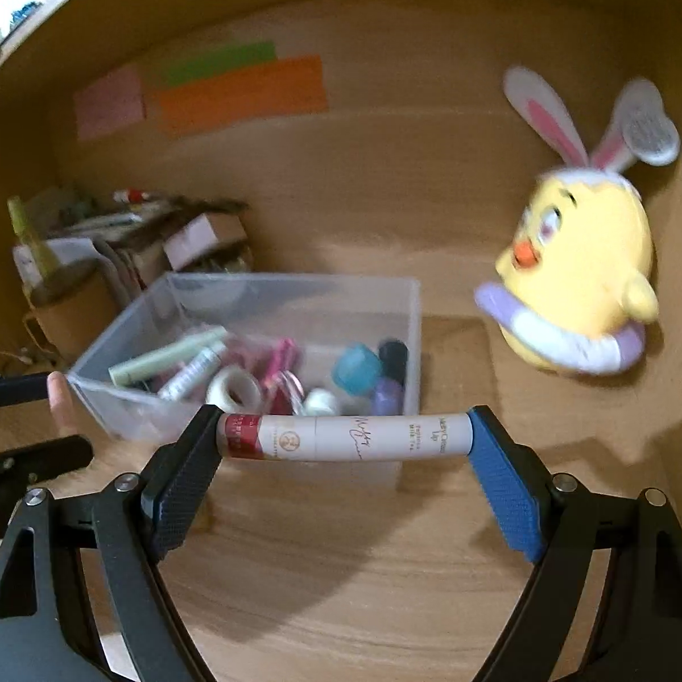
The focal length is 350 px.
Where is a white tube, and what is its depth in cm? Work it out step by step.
Pixel: (343, 436)
Edges: (344, 415), (345, 461)
Span in pixels = √((345 - 344)² + (461 - 415)²) = 46 px
Actual span ≈ 1.5 cm
Distance from the camera = focal length · actual span / span in pixels = 350 · 1.5 / 46 = 11.4 cm
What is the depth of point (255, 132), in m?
0.342
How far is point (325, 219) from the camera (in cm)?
38.9
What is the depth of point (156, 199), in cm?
38.1
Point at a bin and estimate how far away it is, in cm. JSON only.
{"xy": [259, 289], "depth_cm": 32.3}
